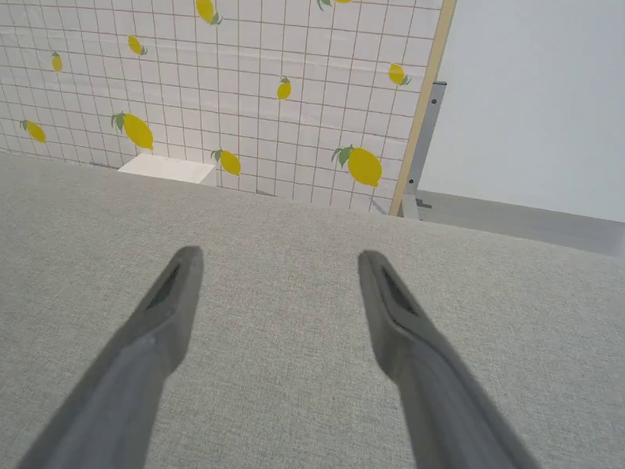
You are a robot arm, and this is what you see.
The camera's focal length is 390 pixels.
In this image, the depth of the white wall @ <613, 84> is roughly 92.4 cm.
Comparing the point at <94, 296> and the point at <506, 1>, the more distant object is the point at <506, 1>.
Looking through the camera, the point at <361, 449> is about 22.3 cm away.
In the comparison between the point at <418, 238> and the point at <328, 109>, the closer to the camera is the point at <418, 238>.
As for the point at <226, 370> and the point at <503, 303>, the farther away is the point at <503, 303>.
